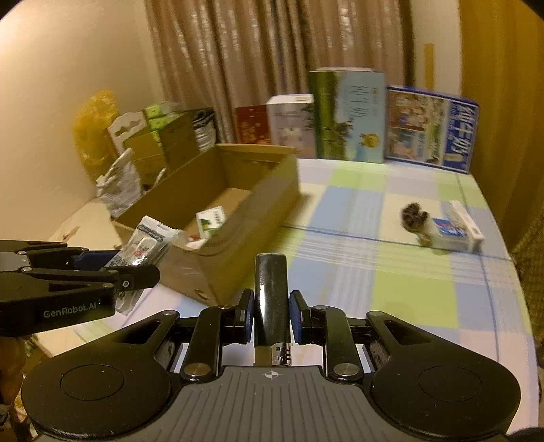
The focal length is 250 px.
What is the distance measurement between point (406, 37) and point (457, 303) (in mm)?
1504

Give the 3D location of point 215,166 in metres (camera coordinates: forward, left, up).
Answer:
(0.617, 0.141, 0.175)

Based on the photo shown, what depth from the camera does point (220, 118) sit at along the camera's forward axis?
1688 mm

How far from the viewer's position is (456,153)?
580 mm

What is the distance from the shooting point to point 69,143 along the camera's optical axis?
1209 mm

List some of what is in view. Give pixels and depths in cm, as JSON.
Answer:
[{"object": "box", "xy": [251, 231], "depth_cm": 41.8}, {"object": "dark lighter", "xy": [271, 292], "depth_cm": 14.8}]

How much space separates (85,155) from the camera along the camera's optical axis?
1.279 m

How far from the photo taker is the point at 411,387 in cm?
4.6

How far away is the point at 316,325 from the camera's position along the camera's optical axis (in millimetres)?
97

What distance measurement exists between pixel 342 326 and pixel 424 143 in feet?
2.458

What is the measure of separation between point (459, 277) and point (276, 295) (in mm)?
395

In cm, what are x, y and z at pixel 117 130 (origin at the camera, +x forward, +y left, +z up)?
(127.4, 94.7, 64.9)

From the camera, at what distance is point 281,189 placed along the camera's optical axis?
1.607 ft

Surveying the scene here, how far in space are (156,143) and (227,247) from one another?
42.80 inches

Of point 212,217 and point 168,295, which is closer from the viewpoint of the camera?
point 168,295

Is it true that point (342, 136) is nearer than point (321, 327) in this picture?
No

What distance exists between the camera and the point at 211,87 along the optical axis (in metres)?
1.564

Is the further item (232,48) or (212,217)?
(232,48)
